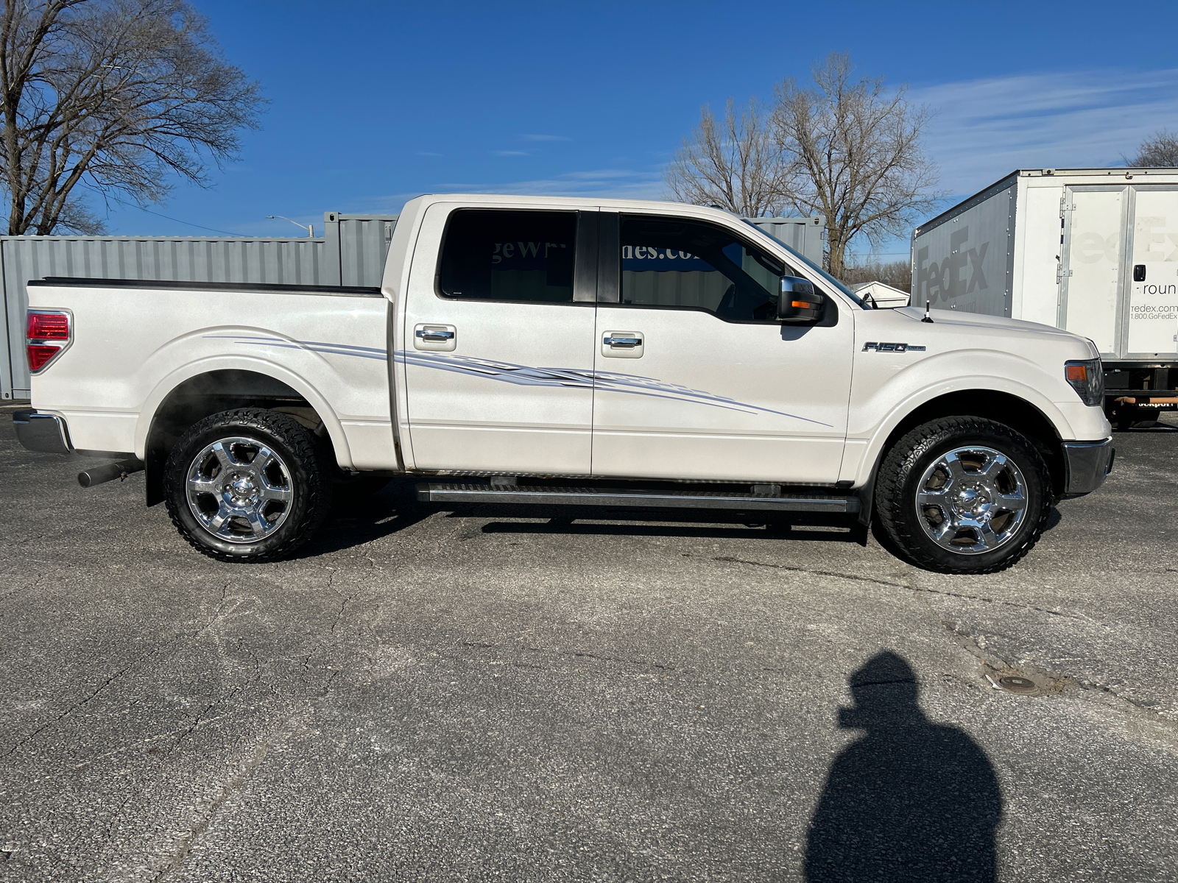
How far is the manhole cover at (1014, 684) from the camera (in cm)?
338.3
